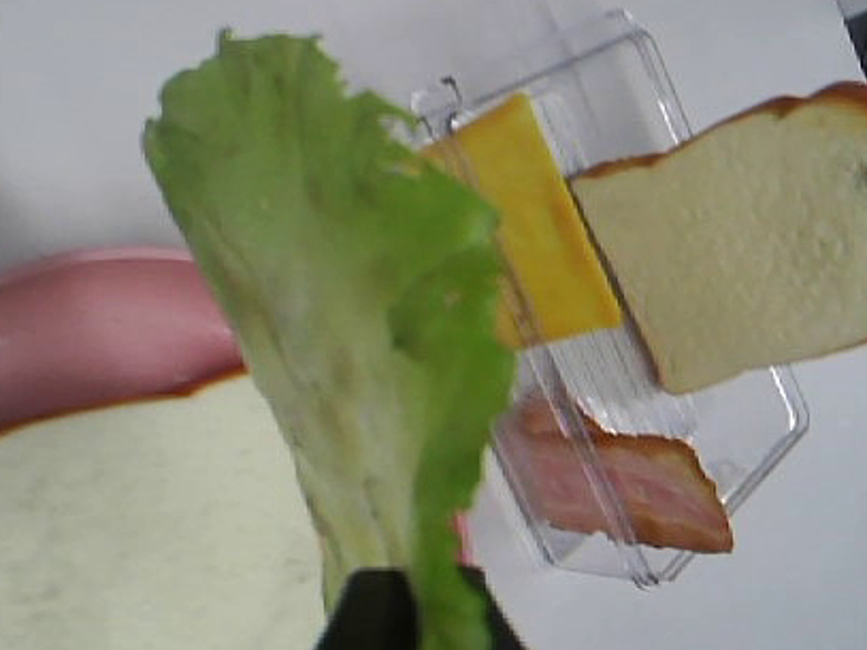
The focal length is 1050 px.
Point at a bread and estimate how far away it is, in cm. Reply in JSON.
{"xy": [791, 233], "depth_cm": 39.9}
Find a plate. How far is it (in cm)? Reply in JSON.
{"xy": [92, 327], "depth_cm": 29.6}
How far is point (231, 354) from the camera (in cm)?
32.1
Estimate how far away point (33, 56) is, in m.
0.31
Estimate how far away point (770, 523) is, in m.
0.51
